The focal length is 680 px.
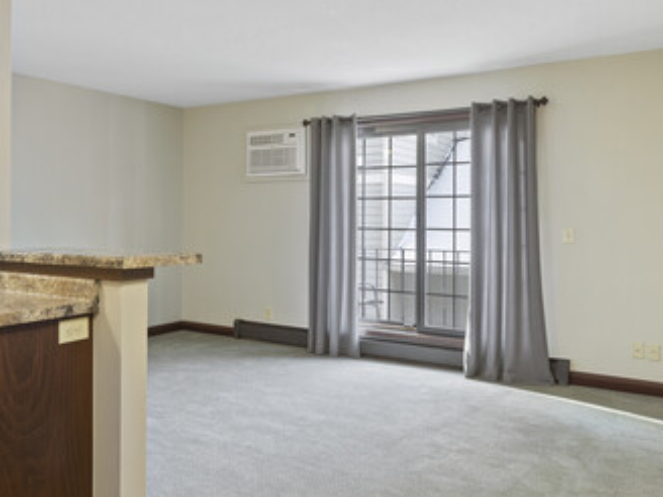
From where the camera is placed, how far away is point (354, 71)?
5.32m

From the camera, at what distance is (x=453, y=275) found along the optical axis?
19.0ft

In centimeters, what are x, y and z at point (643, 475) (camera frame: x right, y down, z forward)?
(145, 107, 339)

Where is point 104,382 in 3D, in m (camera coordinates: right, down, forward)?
(-0.80, 0.47, 2.32)

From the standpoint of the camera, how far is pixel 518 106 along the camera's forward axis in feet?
16.9

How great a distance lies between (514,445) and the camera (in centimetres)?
377

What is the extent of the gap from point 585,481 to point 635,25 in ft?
8.64

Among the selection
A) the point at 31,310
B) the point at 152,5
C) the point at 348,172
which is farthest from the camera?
the point at 348,172

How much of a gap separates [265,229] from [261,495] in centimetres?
376

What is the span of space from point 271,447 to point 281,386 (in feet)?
4.18

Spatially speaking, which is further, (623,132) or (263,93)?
(263,93)

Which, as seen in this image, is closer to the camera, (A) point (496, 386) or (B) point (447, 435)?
(B) point (447, 435)

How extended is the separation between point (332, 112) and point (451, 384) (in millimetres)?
2587

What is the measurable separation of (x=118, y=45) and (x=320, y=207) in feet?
7.59

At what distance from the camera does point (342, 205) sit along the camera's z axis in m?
5.97

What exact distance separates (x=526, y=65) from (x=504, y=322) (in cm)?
191

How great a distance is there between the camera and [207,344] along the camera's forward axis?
6.27m

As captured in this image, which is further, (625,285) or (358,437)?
(625,285)

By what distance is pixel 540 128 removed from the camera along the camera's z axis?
17.0 feet

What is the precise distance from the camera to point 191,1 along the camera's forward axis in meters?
3.55

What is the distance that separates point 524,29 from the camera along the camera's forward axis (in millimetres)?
4218

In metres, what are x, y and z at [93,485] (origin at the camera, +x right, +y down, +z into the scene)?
(-0.84, 0.84, 2.35)

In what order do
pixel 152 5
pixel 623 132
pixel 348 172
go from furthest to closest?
pixel 348 172, pixel 623 132, pixel 152 5
